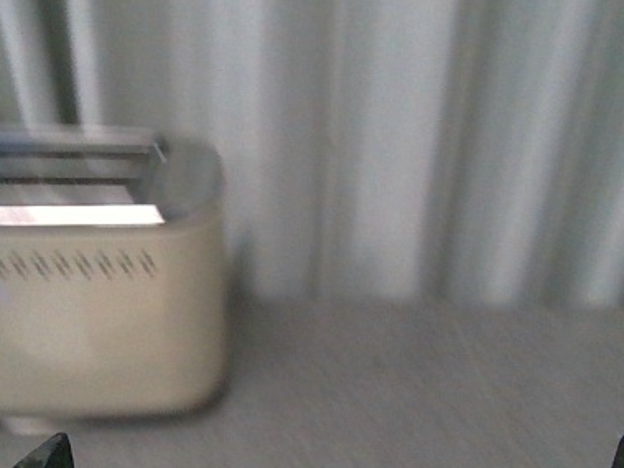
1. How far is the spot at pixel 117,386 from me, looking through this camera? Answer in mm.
About 460 millimeters.
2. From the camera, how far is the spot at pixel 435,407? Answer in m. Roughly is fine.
About 0.53 meters.
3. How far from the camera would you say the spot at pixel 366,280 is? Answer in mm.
About 699 millimeters.
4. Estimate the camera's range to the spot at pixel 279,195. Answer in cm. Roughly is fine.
About 64 centimeters.
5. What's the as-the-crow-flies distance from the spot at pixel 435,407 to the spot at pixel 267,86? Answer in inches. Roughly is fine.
About 12 inches.
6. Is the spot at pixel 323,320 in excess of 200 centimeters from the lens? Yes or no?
No.
